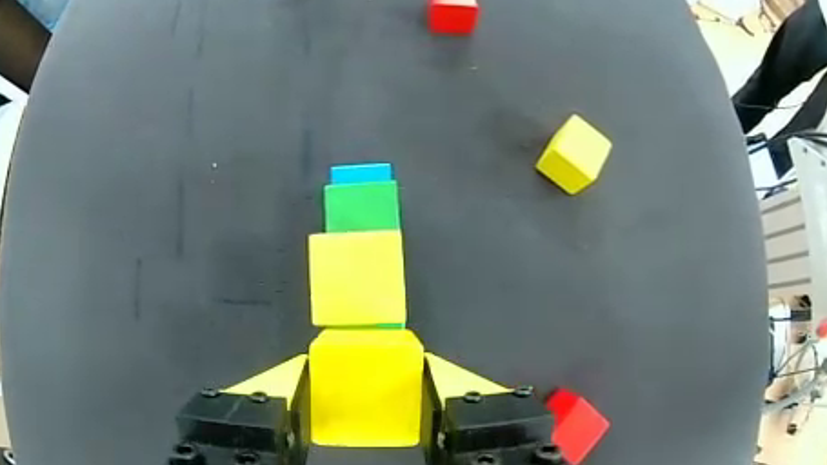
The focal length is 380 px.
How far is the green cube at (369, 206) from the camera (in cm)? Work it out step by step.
Real span ~ 2.9 cm
Edges: (326, 208), (397, 205)
Span in pixels = sqrt((397 - 326)**2 + (208 - 205)**2) = 71 px
Depth = focal length * real span / span in pixels = 380 * 2.9 / 71 = 15.5 cm
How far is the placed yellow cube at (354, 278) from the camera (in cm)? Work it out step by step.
Real span ~ 3.0 cm
Edges: (309, 278), (402, 278)
Span in pixels = 402 - 309 = 93 px
Depth = focal length * real span / span in pixels = 380 * 3.0 / 93 = 12.3 cm
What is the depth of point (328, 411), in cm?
10.1
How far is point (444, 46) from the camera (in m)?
0.242
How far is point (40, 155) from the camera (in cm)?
24.5
